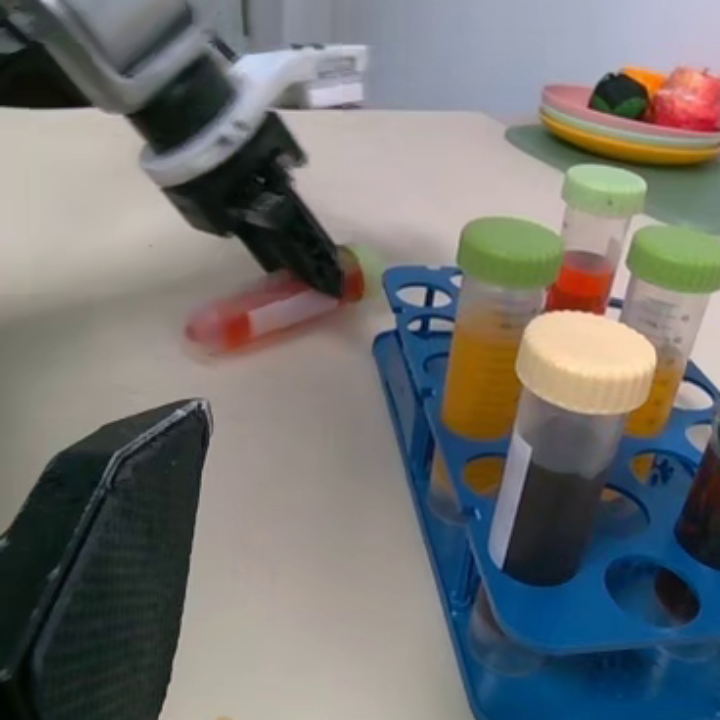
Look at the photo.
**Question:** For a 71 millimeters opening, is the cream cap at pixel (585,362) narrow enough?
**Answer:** yes

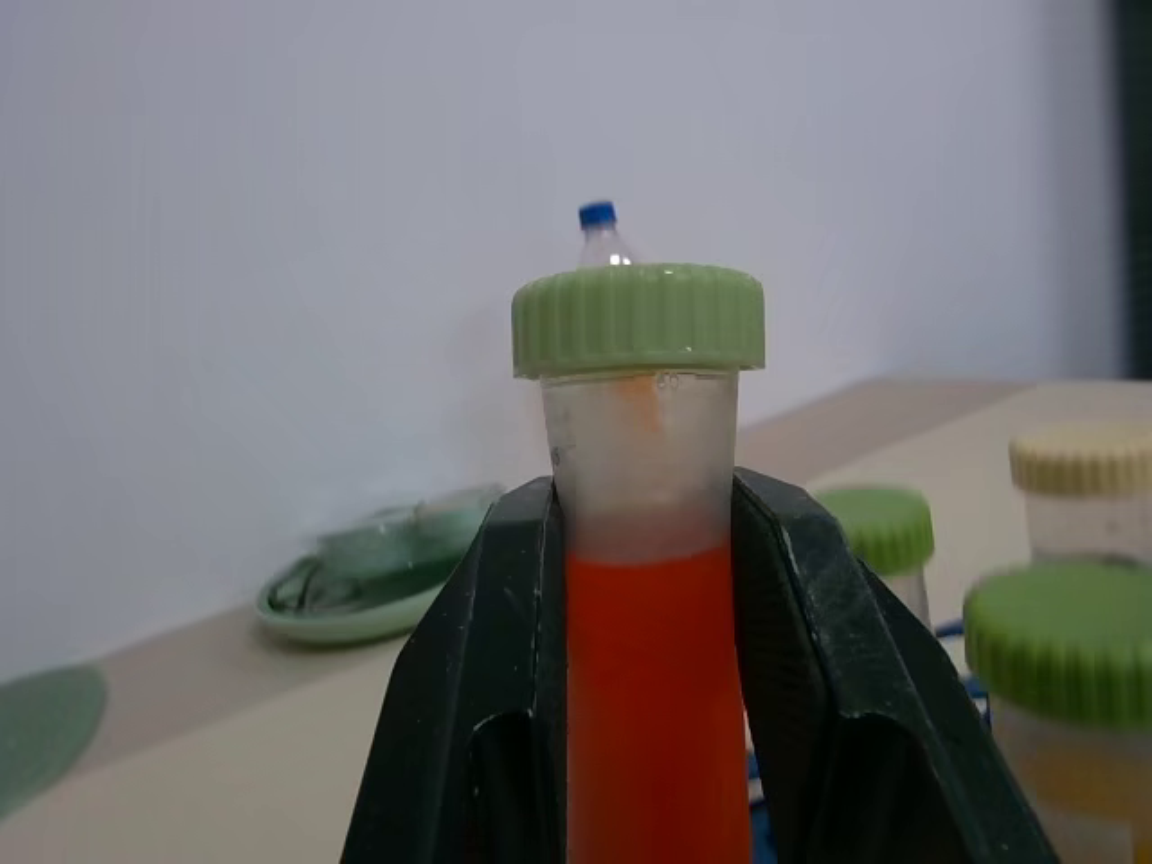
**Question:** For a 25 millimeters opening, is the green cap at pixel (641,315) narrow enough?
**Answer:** yes

